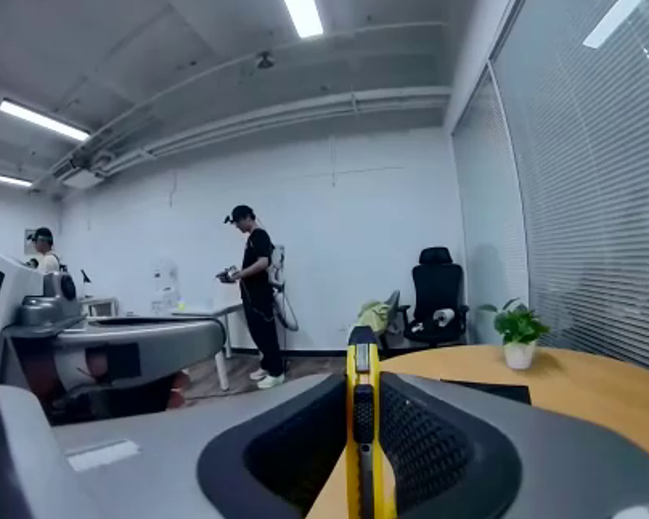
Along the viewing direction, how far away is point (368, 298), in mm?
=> 2636 mm
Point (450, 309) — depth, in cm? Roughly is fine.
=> 215 cm
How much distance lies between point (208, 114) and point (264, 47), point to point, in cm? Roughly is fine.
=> 126 cm
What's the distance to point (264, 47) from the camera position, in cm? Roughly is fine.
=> 239 cm
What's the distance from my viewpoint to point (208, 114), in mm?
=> 3098 mm
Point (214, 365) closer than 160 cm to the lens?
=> no
